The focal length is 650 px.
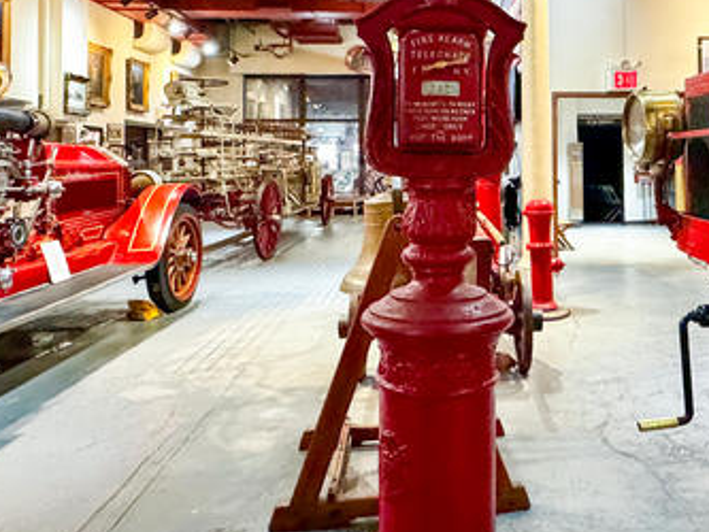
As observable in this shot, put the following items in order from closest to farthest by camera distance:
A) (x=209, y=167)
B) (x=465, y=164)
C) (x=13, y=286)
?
(x=465, y=164), (x=13, y=286), (x=209, y=167)

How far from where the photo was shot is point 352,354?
2.33 meters

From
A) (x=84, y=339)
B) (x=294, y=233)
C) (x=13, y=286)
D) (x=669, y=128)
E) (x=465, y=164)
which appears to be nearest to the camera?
(x=465, y=164)

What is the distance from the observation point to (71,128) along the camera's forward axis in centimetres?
718

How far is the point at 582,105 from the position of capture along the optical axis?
10260 millimetres

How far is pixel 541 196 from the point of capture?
610cm

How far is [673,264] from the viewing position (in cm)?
679

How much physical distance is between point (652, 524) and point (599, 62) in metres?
7.99

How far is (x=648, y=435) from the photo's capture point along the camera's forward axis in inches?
112

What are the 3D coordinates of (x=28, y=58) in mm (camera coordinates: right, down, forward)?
(-4457, -3116, 10181)

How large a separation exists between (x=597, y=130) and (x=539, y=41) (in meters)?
5.64

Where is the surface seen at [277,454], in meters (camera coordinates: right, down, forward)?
(-0.25, 0.73, 3.02)

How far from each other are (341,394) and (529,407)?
1.33 meters

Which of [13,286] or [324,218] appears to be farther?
[324,218]

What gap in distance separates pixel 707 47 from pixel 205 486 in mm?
8962

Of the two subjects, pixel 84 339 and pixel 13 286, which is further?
pixel 84 339

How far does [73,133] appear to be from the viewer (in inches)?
281

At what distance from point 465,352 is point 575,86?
8.44 metres

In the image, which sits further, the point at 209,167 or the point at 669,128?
the point at 209,167

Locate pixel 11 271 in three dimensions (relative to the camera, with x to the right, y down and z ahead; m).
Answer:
(-1.68, -0.05, 3.93)

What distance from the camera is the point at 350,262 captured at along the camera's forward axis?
8084 millimetres

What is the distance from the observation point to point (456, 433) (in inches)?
61.0

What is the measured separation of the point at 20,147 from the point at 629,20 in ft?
26.0
